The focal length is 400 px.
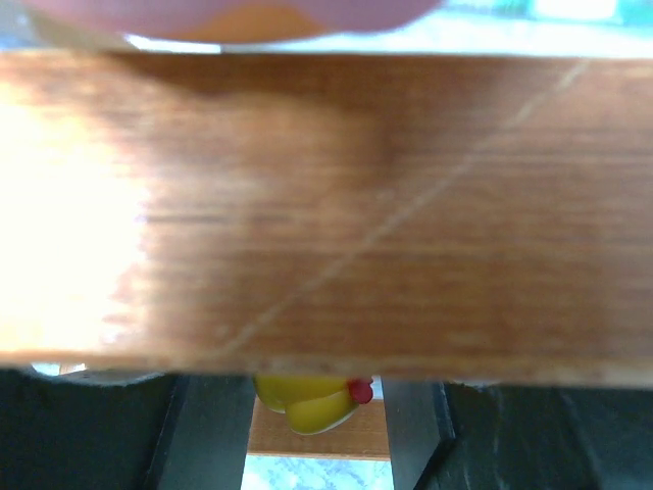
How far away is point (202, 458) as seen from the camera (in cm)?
7.6

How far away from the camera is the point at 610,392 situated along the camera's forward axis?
3.2 cm

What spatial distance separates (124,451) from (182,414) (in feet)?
0.037

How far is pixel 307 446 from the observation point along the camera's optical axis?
5.75 inches

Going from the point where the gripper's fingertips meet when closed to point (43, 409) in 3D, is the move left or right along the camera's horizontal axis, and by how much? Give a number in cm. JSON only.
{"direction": "left", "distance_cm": 2.4}

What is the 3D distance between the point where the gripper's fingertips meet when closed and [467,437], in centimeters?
10.0

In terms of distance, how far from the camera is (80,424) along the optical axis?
0.148 feet

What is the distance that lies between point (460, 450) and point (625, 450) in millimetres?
29

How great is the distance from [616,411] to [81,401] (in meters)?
0.053

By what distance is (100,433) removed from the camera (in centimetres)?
4.9

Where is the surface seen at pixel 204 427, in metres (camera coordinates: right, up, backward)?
(-0.025, -0.035, -0.076)

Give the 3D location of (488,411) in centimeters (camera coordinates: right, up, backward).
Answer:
(1.7, -1.9, -4.5)

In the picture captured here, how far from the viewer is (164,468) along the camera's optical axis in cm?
6.5

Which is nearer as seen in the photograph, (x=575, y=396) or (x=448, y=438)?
(x=575, y=396)

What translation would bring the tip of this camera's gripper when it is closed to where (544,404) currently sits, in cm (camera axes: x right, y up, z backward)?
(2.3, 0.5, 11.6)

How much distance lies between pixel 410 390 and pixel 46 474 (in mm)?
55

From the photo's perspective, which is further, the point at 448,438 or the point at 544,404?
the point at 448,438

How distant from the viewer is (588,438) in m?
0.030

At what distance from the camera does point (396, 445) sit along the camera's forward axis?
92 millimetres

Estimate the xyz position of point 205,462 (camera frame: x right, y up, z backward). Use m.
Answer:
(-0.025, -0.043, -0.078)

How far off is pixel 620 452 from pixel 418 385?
3.9 cm

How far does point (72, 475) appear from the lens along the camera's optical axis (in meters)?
0.044
